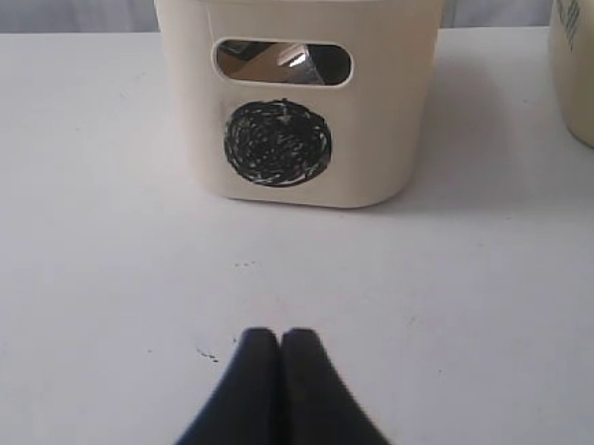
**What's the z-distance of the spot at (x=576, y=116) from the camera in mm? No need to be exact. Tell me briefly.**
In this image, the depth of the spot at (x=576, y=116) is roughly 502 mm.

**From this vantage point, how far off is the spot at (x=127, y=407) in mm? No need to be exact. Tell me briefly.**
The spot at (x=127, y=407) is at a depth of 312 mm.

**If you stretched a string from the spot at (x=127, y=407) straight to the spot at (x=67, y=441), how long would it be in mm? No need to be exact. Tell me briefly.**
The spot at (x=127, y=407) and the spot at (x=67, y=441) are 29 mm apart.

